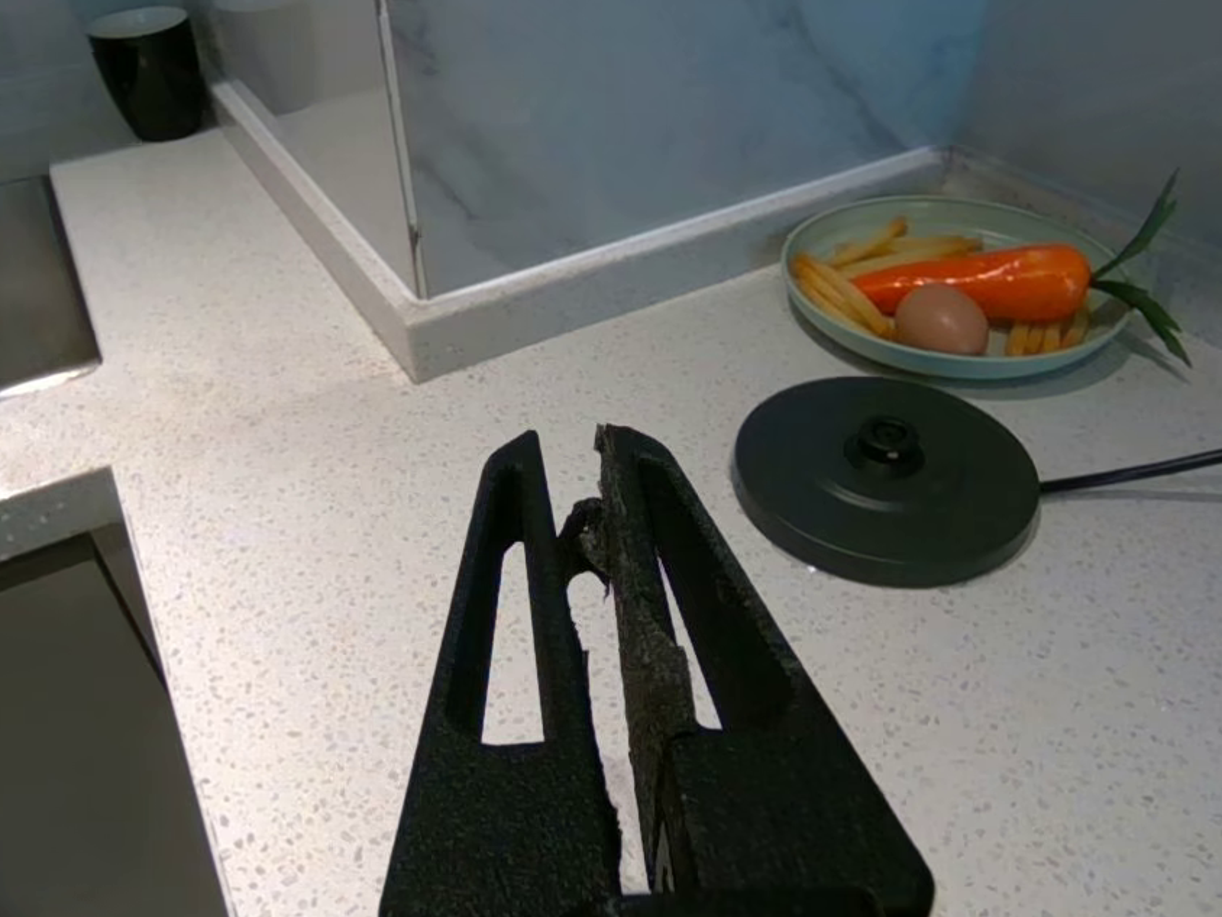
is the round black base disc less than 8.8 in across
yes
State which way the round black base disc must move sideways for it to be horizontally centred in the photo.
left
